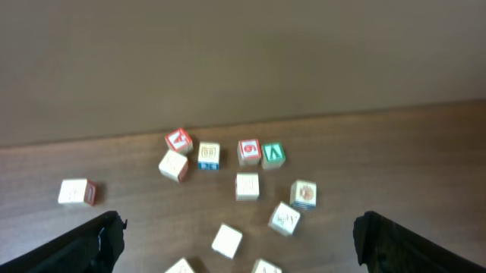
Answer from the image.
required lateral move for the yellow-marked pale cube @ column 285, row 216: Right.
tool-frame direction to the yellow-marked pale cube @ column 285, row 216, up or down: Down.
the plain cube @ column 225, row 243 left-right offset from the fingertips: Left by 0.9 inches.
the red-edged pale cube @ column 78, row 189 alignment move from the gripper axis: Left by 8.4 inches, down by 5.0 inches.
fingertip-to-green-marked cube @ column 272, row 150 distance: 11.0 inches.
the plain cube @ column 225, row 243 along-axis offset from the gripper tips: 5.7 inches.
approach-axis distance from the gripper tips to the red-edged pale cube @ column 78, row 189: 7.2 inches.
